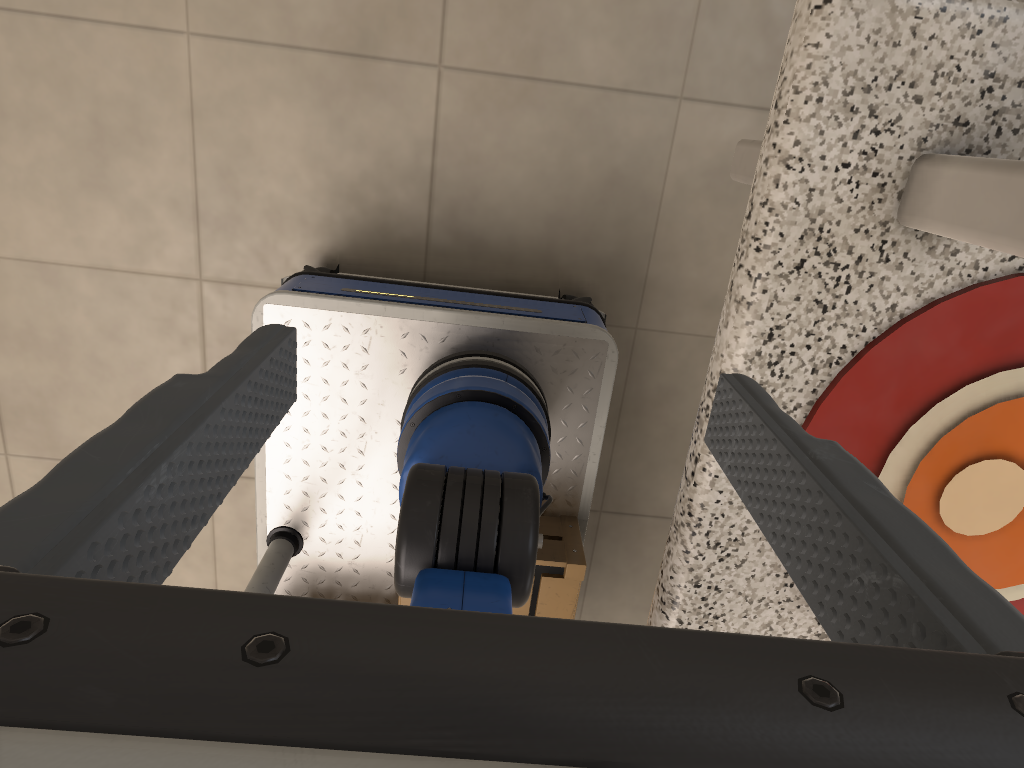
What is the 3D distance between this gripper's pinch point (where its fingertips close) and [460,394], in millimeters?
625

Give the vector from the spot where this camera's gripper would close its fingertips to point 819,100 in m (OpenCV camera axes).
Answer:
(0.206, -0.190, 0.239)

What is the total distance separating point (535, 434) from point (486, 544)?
232mm

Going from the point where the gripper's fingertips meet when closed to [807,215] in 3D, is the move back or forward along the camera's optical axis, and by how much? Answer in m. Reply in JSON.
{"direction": "forward", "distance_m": 0.267}

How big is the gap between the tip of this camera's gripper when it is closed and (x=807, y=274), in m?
0.365

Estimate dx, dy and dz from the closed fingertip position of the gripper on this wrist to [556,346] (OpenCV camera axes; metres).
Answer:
(0.066, -0.056, 0.775)

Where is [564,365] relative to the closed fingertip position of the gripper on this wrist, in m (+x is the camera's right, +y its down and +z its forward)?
(0.079, -0.028, 0.786)

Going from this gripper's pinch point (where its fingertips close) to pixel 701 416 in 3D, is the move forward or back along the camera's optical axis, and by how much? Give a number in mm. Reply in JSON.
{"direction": "forward", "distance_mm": 347}

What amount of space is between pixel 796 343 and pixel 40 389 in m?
1.361

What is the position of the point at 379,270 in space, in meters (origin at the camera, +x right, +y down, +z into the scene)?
(-0.239, -0.205, 1.209)

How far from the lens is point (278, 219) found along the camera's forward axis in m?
1.174

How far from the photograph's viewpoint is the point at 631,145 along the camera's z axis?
1.137 m

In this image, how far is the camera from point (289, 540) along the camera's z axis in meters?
1.075

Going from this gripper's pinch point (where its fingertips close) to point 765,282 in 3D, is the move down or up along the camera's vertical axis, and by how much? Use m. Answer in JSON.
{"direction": "up", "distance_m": 0.075}

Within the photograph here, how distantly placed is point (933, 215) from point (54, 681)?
50.8cm

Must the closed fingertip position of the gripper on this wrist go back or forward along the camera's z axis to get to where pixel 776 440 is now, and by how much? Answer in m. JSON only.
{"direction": "back", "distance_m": 0.043}

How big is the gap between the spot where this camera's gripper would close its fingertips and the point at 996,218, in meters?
0.339

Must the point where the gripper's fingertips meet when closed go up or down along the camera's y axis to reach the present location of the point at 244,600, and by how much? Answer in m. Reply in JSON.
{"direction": "down", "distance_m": 0.023}

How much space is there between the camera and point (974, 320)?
497mm

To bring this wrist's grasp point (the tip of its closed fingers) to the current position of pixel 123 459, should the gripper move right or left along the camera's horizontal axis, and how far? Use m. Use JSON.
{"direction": "left", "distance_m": 0.067}
